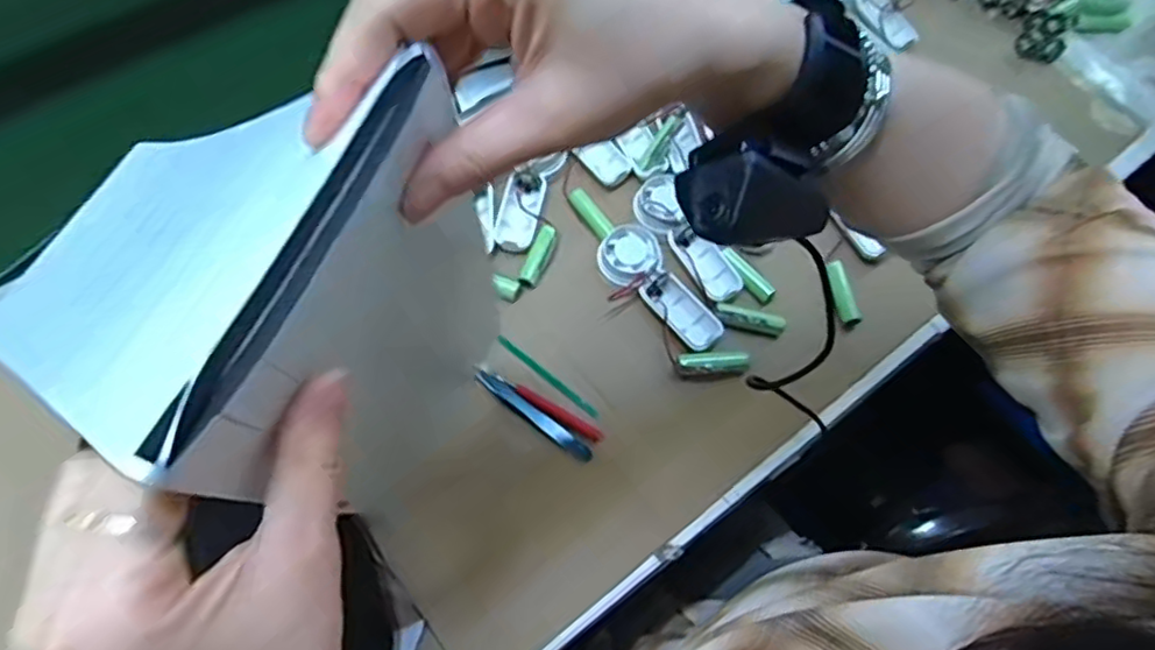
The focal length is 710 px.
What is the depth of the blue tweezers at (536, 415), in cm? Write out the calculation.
Edges: (477, 372), (591, 458)
Physical size across the line of sight ~ 9.9 cm
Apparent size = sqrt((591 - 477)**2 + (458 - 372)**2) = 143 px
Depth = focal length * physical size / apparent size = 710 * 9.9 / 143 = 49.2 cm
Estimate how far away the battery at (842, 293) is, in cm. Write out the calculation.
Edges: (829, 261), (853, 326)
Physical size across the line of sight ~ 5.2 cm
Apparent size = sqrt((853 - 829)**2 + (326 - 261)**2) = 69 px
Depth = focal length * physical size / apparent size = 710 * 5.2 / 69 = 53.5 cm
